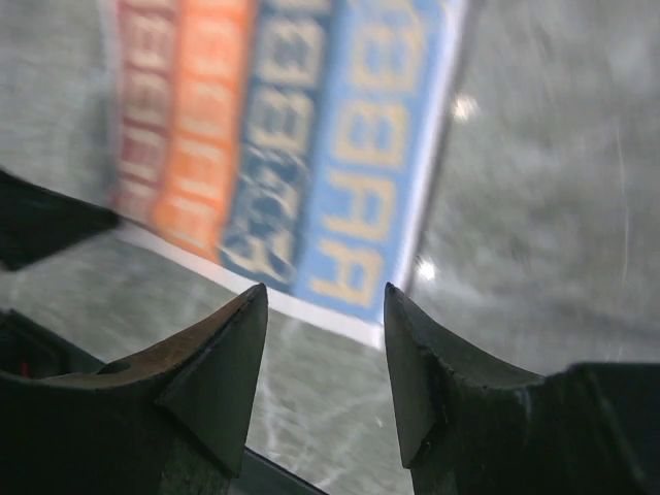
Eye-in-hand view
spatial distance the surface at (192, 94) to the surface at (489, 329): 24.0 centimeters
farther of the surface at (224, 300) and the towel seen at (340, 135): the surface at (224, 300)
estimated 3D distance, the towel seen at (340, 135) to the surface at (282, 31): 7.7 centimeters
